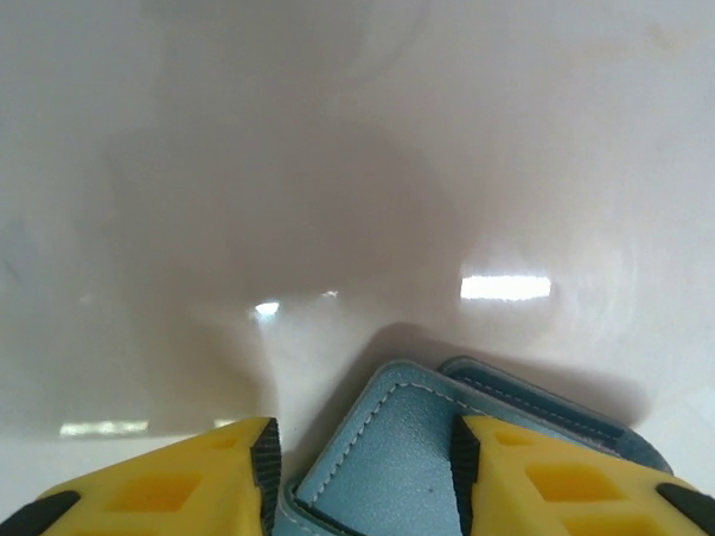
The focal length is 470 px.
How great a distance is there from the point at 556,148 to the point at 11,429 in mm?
110

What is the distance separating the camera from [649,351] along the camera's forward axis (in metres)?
0.106

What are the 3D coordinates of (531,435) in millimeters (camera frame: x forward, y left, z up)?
(79, -30, -29)

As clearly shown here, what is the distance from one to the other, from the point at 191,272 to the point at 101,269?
1.4 centimetres

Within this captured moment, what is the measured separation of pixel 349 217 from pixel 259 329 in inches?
1.05

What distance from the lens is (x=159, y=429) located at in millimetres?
93

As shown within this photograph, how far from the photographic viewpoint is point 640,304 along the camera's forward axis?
98 mm

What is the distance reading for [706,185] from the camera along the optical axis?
0.085 metres

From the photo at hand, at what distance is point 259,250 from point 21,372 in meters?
0.047

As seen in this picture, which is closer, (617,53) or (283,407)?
(617,53)

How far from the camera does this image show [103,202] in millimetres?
68

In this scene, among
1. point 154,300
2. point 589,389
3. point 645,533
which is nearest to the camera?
point 645,533

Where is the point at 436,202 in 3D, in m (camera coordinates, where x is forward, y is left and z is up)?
(0.077, -0.013, 0.011)

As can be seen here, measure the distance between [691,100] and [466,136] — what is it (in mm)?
39

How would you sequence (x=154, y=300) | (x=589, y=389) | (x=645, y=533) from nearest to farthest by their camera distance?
(x=645, y=533), (x=154, y=300), (x=589, y=389)

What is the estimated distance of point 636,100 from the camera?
0.074 meters

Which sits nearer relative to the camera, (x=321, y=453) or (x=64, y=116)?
(x=64, y=116)

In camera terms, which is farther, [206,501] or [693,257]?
[693,257]

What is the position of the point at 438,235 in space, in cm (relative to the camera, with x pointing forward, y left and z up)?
(8.0, -1.4, 0.6)

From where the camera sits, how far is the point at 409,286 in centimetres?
8.5

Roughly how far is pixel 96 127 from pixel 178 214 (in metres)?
0.016

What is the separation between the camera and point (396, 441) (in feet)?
0.308

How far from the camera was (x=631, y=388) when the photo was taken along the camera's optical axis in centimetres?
11.2
